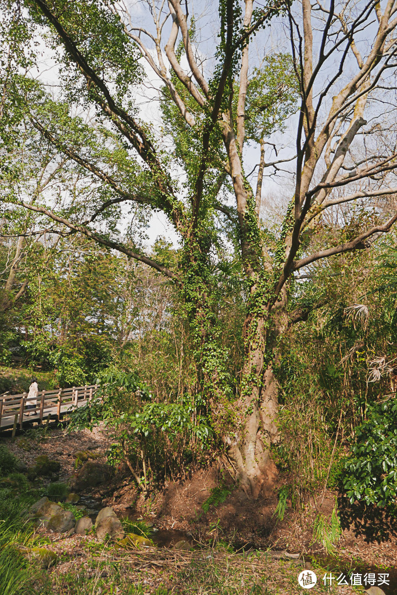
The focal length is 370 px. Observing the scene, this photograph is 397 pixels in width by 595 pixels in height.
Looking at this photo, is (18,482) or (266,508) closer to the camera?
(266,508)

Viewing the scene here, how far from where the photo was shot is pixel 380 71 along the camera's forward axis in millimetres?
5027

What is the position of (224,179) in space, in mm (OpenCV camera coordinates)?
(768, -3536, 11086)

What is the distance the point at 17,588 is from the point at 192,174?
7.71 m

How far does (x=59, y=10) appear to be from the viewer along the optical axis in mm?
6637

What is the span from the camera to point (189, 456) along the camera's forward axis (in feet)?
22.1

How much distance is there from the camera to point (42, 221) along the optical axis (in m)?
13.0

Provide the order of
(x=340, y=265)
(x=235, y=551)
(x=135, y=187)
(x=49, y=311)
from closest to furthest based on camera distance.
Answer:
(x=235, y=551)
(x=340, y=265)
(x=135, y=187)
(x=49, y=311)

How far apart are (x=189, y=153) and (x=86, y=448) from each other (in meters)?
8.20

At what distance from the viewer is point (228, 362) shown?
727 cm

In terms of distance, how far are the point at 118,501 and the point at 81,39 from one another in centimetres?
894

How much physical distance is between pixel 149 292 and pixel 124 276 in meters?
3.95

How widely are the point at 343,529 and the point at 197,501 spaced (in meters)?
2.25

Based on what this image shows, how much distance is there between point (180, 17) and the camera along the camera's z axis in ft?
23.2

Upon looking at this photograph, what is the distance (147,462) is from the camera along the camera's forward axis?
659 cm

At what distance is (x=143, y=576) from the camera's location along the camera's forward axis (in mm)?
3422

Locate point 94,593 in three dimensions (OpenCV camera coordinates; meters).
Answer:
(-0.84, 2.39, 2.97)

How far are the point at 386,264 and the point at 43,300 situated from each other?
37.3 feet

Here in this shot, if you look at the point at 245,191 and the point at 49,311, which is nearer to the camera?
the point at 245,191

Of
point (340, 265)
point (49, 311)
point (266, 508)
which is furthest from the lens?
point (49, 311)

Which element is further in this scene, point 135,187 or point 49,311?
point 49,311

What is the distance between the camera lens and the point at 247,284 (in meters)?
7.01

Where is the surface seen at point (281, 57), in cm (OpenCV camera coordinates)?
(226, -656, 1009)
